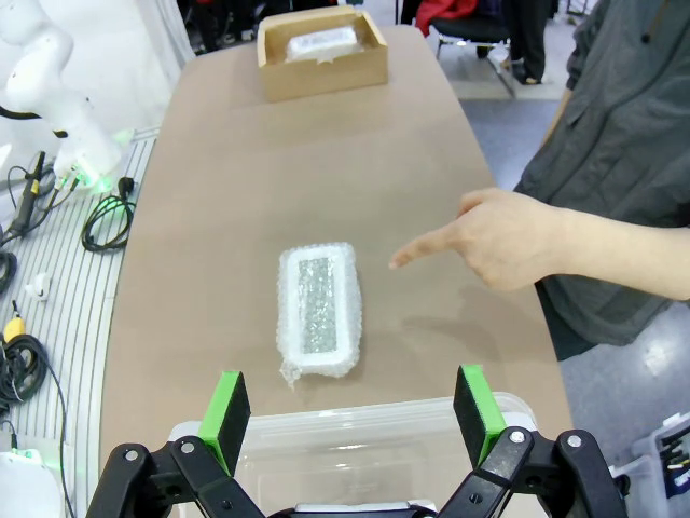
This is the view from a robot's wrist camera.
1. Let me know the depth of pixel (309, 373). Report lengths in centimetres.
45.2 cm.
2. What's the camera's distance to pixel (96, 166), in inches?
32.2 in.
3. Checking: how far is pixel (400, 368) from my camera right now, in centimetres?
44.7 cm.
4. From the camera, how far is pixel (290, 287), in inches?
17.4 in.
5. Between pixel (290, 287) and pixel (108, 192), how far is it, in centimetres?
67.7 cm.
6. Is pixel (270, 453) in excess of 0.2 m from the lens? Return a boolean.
True
